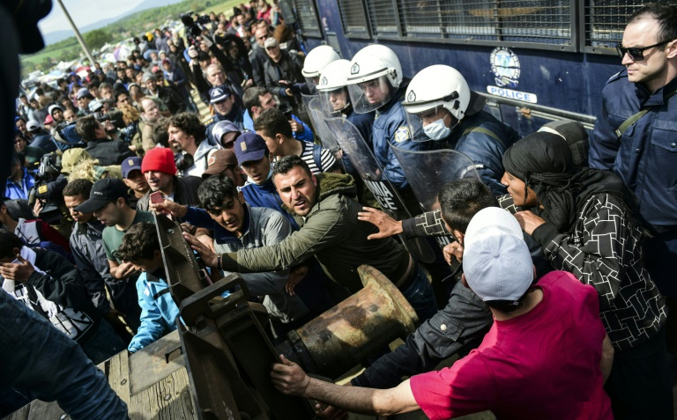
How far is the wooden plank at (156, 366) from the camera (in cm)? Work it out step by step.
Endpoints: (177, 331), (132, 394)
True span ~ 40.3 cm
Span in pixels = sqrt((177 - 132)**2 + (394 - 331)**2) = 77 px
Focal length ~ 450 px
Distance = focal length * true span / span in pixels = 450 * 40.3 / 77 = 235.5 cm
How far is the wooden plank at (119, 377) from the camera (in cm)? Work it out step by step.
Endpoints: (125, 350), (128, 406)
True span ~ 29.6 cm
Span in pixels = sqrt((128 - 125)**2 + (406 - 350)**2) = 56 px
Distance = focal length * true span / span in pixels = 450 * 29.6 / 56 = 237.9 cm
